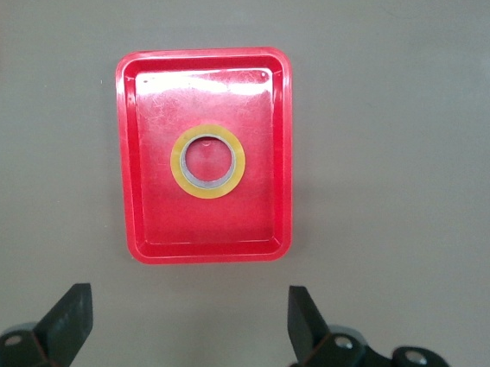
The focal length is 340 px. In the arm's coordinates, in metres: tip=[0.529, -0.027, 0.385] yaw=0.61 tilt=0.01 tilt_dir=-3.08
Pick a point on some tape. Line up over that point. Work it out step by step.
Tape: at (197, 187)
Where the gripper would land: (208, 186)
Error right in the picture ≈ -0.017 m
Error up in the picture ≈ -0.002 m
Picture right, in the arm's axes = (cos(yaw), sin(yaw)) = (cos(0.61), sin(0.61)) = (0.820, 0.573)
Picture up, in the arm's axes = (-sin(yaw), cos(yaw)) = (-0.573, 0.820)
Move = error right × picture right + error up × picture up = -0.017 × (0.820, 0.573) + (-0.002) × (-0.573, 0.820) = (-0.013, -0.011) m
Target = tip + move = (0.529, -0.027) + (-0.013, -0.011) = (0.516, -0.038) m
Length of the move = √((-0.013)² + (-0.011)²) = 0.017 m
Lined up to begin with (within 0.02 m)? 0.017 < 0.02, so yes
